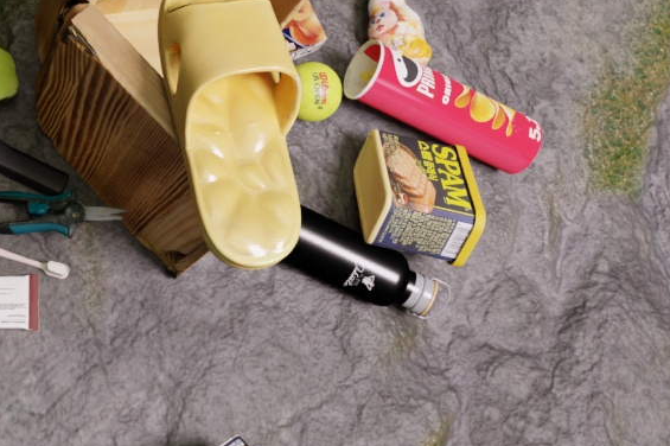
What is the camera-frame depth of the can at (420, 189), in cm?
114.5
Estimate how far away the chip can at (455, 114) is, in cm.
119.7
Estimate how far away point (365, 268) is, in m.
1.10
